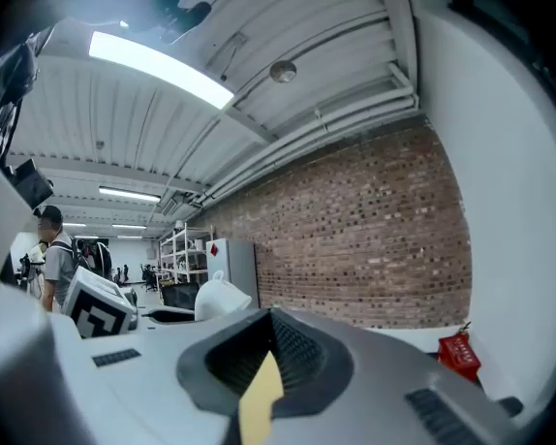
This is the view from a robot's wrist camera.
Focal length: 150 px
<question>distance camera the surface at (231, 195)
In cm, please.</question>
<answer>274.5 cm, roughly.</answer>
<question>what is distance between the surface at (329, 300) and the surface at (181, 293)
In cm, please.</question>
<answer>Straight line: 172.1 cm.</answer>
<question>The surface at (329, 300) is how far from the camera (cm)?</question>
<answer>About 147.5 cm.</answer>
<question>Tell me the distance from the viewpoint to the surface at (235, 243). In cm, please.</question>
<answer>That's 189.5 cm.</answer>
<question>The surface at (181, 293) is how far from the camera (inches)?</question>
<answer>55.0 in.</answer>
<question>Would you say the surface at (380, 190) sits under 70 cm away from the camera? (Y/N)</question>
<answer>N</answer>
